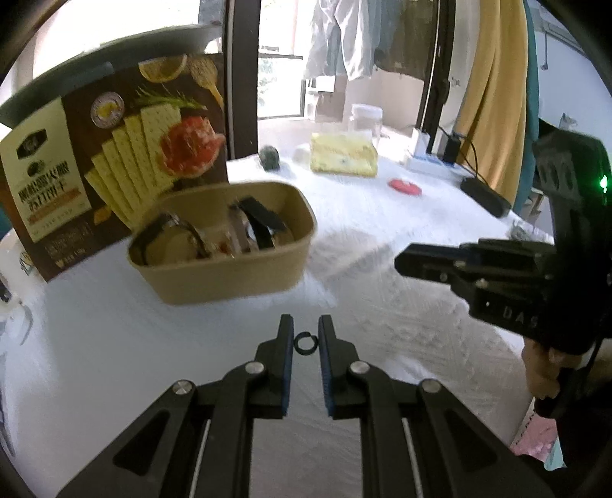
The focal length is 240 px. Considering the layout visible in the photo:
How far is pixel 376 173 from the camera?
0.380 meters

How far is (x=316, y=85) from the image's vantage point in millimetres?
1711

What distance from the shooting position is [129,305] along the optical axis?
182 millimetres

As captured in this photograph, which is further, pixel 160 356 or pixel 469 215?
pixel 469 215

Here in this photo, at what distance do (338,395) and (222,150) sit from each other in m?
0.306

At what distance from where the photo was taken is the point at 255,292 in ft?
0.655

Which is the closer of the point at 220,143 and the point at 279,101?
the point at 220,143

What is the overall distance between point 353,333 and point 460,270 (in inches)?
3.92

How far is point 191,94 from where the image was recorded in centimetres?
19.9

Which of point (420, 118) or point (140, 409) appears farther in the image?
point (420, 118)

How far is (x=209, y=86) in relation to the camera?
0.672ft

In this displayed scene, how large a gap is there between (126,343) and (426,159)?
0.582 meters

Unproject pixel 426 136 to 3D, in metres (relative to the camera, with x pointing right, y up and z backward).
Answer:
(0.258, 0.261, -0.389)

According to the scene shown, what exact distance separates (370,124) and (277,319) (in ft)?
1.372

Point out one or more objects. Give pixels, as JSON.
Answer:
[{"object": "small black ring", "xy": [304, 342]}]

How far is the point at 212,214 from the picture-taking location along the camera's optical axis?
249mm

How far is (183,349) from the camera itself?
6.36 inches

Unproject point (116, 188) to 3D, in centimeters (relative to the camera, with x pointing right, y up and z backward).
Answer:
(-22.2, 8.7, -20.6)
